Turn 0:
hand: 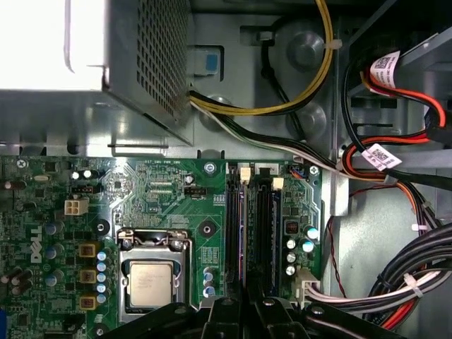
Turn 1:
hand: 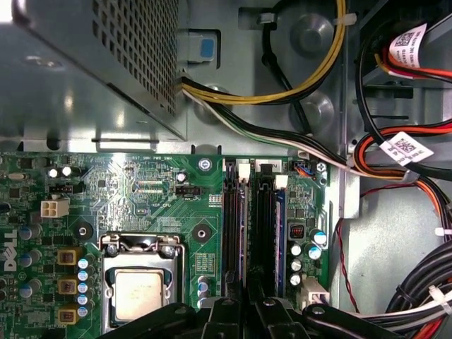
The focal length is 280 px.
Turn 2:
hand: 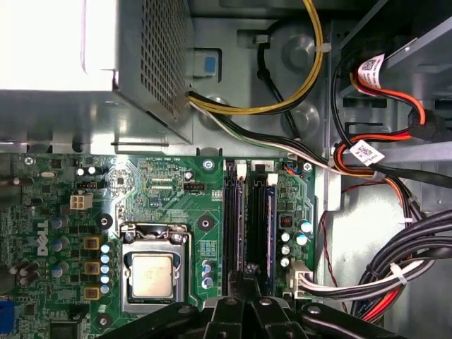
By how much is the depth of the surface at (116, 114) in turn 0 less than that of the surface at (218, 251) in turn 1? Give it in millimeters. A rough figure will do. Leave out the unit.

96

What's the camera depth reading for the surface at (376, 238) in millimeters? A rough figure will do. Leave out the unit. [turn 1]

191

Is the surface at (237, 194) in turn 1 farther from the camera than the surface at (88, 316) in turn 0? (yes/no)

No.

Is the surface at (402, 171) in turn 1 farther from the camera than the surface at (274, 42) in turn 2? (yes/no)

No.

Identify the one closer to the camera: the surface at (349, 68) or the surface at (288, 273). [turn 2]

surface at (349, 68)

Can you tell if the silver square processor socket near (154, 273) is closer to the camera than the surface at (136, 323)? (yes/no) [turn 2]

No.

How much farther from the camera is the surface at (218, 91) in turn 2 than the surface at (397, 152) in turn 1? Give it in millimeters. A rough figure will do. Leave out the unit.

102

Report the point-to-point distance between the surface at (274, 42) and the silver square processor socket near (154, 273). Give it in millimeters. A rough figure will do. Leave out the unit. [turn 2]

195

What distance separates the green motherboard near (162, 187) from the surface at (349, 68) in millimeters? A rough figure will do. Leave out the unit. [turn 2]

147

